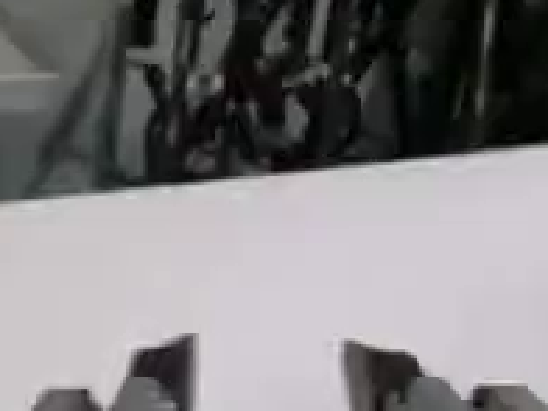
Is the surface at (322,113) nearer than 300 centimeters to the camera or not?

yep

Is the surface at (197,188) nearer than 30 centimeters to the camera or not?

nope

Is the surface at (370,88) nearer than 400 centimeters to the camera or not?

yep

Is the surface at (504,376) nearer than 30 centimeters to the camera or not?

nope

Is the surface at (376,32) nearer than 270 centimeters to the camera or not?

yep

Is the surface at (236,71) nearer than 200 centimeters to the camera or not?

yep

